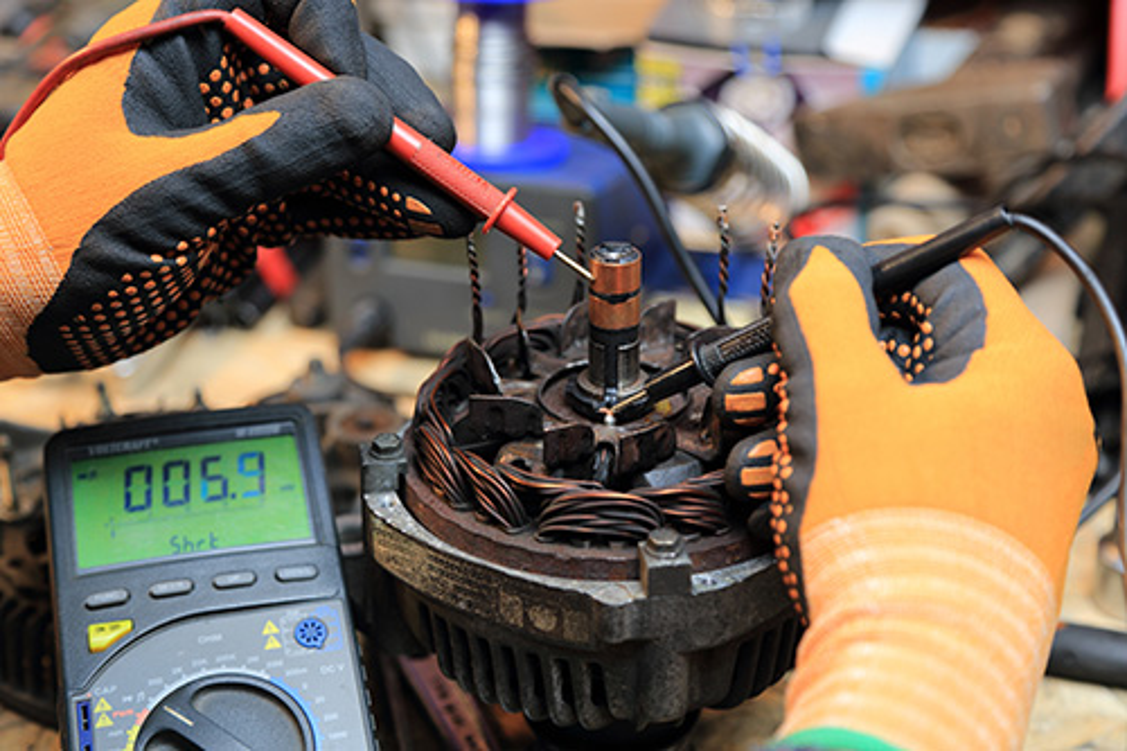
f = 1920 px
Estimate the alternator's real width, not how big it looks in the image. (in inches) 5.3 inches
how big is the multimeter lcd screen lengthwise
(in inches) 3.1 inches
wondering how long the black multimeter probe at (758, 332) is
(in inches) 5.5 inches
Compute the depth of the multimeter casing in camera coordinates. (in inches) 24.4 inches
